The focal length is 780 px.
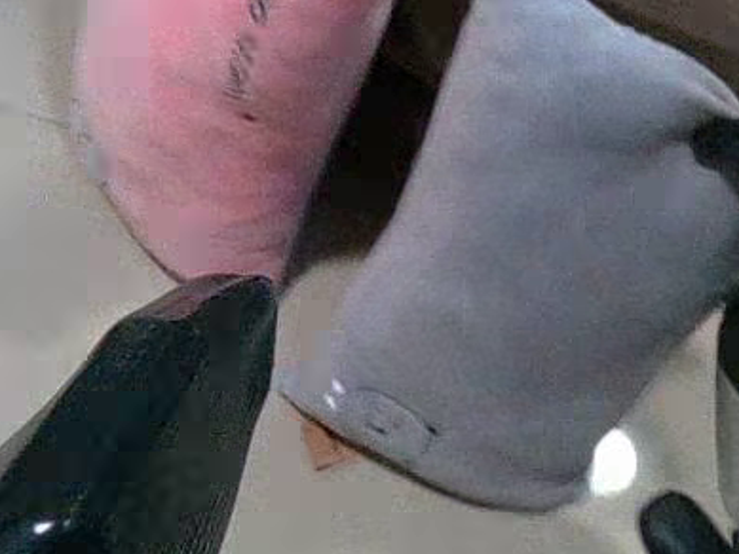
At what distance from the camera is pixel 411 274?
507mm

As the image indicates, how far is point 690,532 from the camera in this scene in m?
0.637

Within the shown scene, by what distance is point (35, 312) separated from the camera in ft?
2.155

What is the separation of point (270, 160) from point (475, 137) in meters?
0.174

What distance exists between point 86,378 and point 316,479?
1.897 ft

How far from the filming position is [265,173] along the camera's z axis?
1.827 feet

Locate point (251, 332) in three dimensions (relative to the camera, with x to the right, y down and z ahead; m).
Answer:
(-0.014, 0.007, 0.094)

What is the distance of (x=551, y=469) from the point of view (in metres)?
0.633

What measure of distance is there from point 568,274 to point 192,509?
39.8cm

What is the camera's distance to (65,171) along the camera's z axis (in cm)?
71.6

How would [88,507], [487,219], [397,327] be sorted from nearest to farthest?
1. [88,507]
2. [487,219]
3. [397,327]

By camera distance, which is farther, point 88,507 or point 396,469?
point 396,469

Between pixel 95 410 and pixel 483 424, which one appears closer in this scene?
pixel 95 410

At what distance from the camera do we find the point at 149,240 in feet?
2.141

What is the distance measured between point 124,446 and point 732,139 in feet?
1.225

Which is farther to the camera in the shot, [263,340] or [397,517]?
[397,517]

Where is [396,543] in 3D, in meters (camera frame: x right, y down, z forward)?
(0.022, 0.210, 0.615)

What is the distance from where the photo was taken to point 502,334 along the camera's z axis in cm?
49.8

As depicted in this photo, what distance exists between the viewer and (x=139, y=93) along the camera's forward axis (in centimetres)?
54.7

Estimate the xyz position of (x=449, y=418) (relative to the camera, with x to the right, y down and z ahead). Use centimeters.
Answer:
(6.1, 10.7, 58.1)

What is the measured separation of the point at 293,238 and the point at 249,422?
1.781ft

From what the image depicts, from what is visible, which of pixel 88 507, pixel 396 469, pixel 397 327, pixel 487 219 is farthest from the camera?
pixel 396 469

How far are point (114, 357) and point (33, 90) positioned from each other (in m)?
0.760
